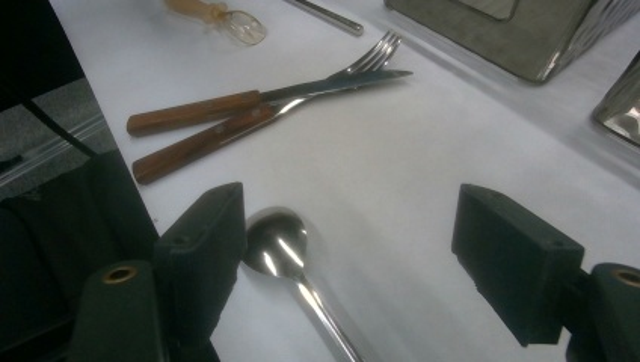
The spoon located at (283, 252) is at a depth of 16 cm.
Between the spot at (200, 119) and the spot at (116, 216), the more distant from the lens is the spot at (116, 216).
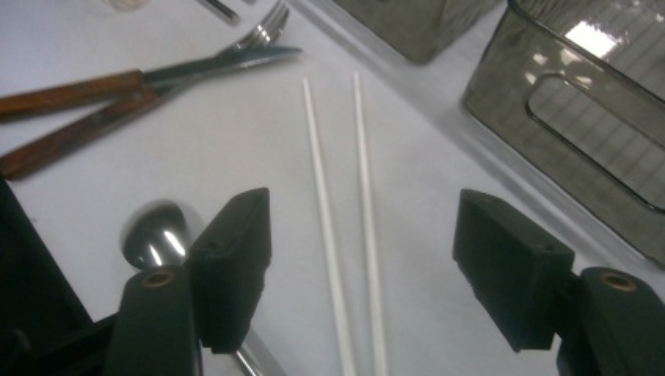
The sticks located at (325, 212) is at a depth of 20 cm.
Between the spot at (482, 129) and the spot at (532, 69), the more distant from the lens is the spot at (482, 129).
